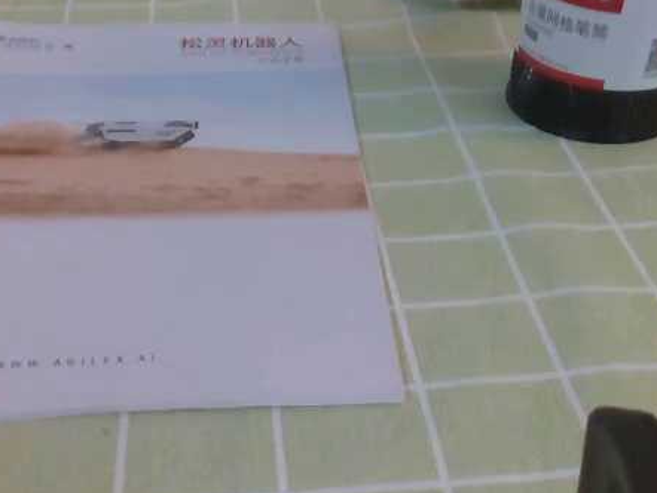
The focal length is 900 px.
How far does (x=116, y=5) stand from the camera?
0.544 meters

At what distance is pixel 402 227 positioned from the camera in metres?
0.368

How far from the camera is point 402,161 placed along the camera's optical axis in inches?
16.07

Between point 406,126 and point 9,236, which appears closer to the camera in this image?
point 9,236

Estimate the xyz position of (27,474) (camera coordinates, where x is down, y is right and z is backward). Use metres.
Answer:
(0.069, -0.091, -0.269)

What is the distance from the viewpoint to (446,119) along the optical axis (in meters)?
0.438

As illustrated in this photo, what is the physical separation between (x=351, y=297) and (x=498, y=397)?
0.068m

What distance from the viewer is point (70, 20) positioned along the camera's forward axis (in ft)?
1.726

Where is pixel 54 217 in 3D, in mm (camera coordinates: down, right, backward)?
(-12, -113, -372)

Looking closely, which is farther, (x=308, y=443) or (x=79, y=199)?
(x=79, y=199)

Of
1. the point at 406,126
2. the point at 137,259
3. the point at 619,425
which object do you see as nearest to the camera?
the point at 619,425

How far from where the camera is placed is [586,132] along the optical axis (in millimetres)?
419

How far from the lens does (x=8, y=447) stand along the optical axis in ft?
0.909

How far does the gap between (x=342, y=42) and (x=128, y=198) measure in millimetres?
179

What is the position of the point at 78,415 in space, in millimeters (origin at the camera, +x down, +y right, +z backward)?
(55, -81, -288)

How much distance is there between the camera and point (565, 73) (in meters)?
0.410

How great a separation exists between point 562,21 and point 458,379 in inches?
7.21

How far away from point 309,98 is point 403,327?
0.171m

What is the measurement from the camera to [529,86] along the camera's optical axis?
1.412ft

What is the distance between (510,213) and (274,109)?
5.28 inches

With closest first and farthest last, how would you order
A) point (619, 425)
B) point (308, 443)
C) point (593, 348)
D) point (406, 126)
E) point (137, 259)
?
1. point (619, 425)
2. point (308, 443)
3. point (593, 348)
4. point (137, 259)
5. point (406, 126)

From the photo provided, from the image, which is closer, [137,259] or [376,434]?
[376,434]

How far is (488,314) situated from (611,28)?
146 mm
